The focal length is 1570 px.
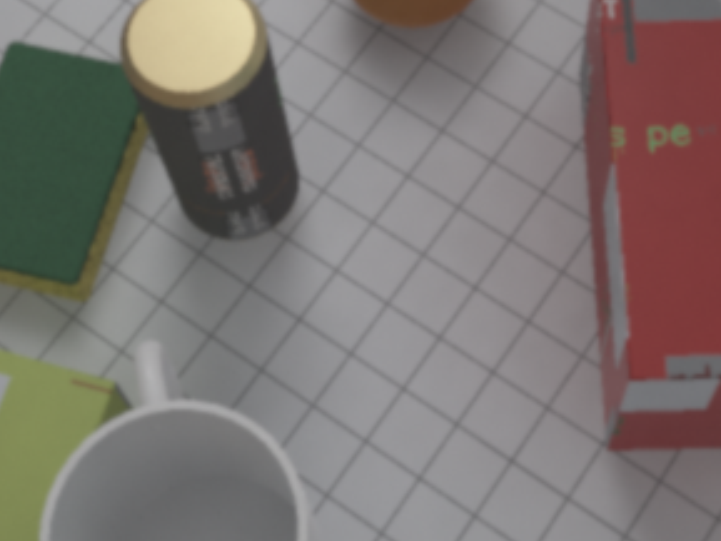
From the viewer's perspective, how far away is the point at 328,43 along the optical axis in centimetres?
70.5

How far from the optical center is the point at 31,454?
579 millimetres

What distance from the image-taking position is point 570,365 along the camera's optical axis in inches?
25.41

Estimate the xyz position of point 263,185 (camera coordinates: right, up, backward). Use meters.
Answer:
(-0.039, 0.034, -0.629)

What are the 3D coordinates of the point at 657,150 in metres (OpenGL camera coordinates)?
(0.109, 0.044, -0.571)

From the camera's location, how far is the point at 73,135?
0.666 metres

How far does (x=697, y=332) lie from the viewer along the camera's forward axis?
54.6 centimetres

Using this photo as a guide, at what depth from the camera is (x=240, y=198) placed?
2.065 ft

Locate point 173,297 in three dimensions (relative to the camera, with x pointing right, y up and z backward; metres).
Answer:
(-0.078, -0.011, -0.666)

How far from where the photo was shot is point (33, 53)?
0.682m

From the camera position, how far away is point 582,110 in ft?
2.237

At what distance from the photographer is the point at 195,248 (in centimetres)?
67.4
